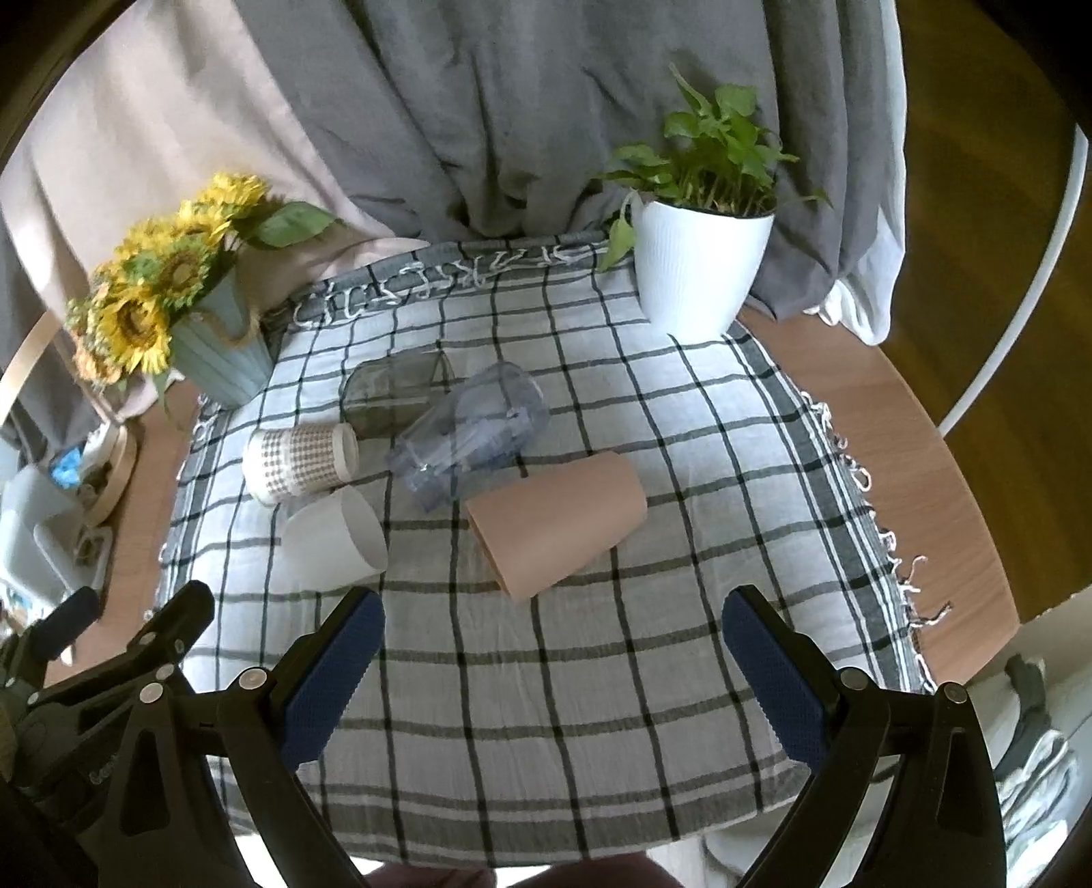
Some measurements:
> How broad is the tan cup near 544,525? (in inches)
about 2.6 in
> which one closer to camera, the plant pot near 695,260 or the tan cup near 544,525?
the tan cup
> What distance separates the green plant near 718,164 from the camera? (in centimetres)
about 28.7 cm
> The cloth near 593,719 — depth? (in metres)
about 0.239 m
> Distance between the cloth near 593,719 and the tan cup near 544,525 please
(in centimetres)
about 13.4 cm
